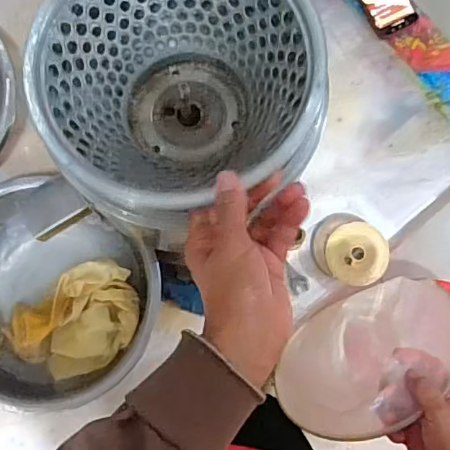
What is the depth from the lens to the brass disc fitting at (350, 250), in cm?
84.3
